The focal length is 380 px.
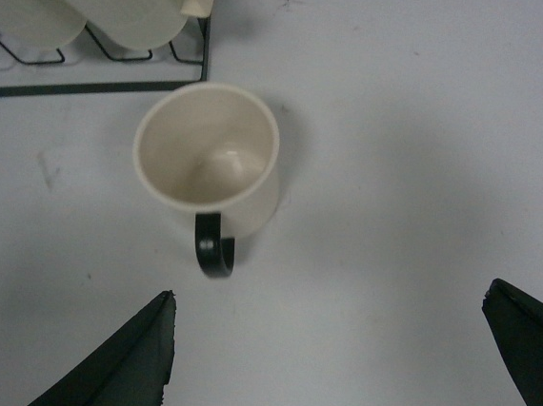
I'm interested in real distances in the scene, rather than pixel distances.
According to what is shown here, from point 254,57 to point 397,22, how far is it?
0.505 feet

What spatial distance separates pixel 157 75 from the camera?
37.1cm

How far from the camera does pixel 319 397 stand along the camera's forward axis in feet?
0.870

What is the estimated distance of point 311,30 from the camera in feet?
1.279

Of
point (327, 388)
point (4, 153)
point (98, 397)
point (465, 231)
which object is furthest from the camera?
point (4, 153)

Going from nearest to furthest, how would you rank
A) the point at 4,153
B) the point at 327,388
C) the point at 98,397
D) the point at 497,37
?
the point at 98,397 → the point at 327,388 → the point at 4,153 → the point at 497,37

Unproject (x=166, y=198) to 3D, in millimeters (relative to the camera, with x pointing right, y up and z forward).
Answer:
(-64, 3, 234)

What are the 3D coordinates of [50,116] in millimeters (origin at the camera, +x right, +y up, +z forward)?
(-209, 82, 365)

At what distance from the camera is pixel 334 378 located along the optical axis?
269 millimetres

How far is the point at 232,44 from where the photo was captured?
38.8cm

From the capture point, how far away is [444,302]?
284 mm

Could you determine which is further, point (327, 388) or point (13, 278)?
point (13, 278)

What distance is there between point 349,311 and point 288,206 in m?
0.097

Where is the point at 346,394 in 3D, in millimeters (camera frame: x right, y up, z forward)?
(53, -137, 265)

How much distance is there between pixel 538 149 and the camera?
328 mm

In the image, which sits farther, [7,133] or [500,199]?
[7,133]

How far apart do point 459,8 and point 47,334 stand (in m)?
0.492

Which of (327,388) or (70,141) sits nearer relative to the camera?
(327,388)

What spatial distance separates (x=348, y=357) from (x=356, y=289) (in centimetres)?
5.1

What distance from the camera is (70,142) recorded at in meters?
0.352

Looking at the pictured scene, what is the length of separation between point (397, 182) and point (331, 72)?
5.06 inches

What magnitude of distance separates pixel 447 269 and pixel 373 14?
0.894ft

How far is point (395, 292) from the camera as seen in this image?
0.948ft
